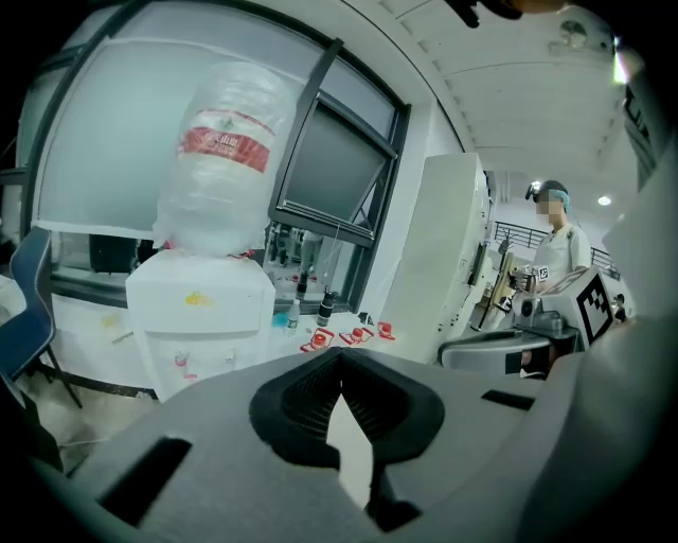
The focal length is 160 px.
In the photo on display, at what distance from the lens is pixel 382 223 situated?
1.35 metres

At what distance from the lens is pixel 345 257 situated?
1.55 m

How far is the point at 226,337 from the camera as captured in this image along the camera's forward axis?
297 millimetres

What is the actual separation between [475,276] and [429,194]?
0.89m

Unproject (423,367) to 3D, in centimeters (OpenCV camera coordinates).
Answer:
(3.9, 4.6, 6.2)

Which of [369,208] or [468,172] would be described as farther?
[369,208]

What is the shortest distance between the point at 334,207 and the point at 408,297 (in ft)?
2.83

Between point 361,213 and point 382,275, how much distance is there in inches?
22.42

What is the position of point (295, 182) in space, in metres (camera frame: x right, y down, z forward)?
(-0.274, -0.548, 0.920)

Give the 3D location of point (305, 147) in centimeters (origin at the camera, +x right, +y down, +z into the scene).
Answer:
(-21.1, -78.4, 87.3)

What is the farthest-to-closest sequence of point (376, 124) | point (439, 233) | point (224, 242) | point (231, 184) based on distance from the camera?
point (376, 124) > point (439, 233) > point (224, 242) > point (231, 184)

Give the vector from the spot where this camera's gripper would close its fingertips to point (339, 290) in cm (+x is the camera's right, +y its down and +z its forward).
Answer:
(0.3, 15.9, 151.5)

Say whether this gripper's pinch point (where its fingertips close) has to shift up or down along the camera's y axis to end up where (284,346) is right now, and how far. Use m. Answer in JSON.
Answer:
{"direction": "down", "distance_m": 0.367}

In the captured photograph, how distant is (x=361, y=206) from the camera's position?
4.184ft

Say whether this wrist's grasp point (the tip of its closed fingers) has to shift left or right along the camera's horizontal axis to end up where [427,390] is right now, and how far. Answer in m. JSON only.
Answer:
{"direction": "right", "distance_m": 0.026}

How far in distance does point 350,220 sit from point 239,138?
1.09 meters

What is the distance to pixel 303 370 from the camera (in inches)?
2.81

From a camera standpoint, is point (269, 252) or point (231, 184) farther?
point (269, 252)

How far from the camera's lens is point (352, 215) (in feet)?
4.17

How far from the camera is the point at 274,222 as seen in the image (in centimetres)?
91.7

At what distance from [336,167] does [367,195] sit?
0.36 m

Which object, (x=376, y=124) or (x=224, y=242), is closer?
(x=224, y=242)

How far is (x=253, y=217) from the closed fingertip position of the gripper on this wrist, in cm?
35.5

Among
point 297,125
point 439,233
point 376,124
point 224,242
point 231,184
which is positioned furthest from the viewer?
point 376,124

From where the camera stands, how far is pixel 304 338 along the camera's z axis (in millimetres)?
915

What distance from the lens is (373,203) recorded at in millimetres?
1368

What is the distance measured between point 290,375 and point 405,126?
1973mm
